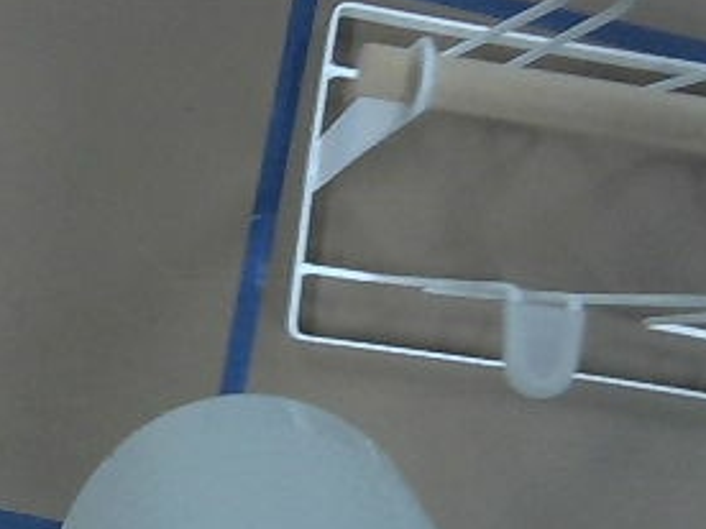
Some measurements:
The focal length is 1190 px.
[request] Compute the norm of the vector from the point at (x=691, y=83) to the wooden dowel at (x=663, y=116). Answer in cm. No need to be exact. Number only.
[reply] 20
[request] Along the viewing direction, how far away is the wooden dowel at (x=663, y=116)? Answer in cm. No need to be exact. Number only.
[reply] 31
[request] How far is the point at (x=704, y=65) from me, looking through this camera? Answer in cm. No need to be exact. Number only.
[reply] 49
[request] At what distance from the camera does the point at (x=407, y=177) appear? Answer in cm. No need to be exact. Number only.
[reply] 47
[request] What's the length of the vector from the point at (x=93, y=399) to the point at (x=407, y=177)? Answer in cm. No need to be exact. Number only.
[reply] 15
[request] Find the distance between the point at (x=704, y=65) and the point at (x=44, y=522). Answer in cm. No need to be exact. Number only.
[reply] 31
